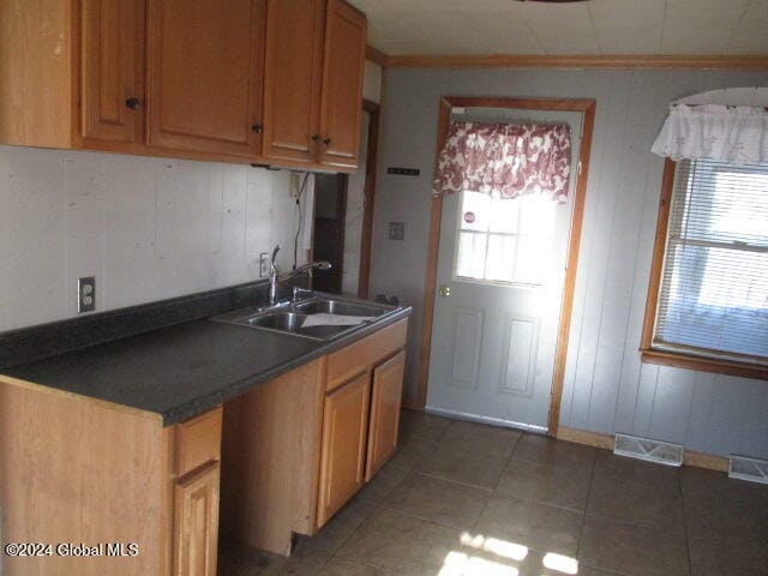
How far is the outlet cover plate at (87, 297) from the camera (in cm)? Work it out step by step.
Endpoints: (86, 276), (86, 313)
True span ≈ 11.9 cm
Apparent span = 313 - 276 = 37 px
Focal length ≈ 640 px
Distance from the camera = focal length * true span / apparent span = 640 * 11.9 / 37 = 205.8 cm
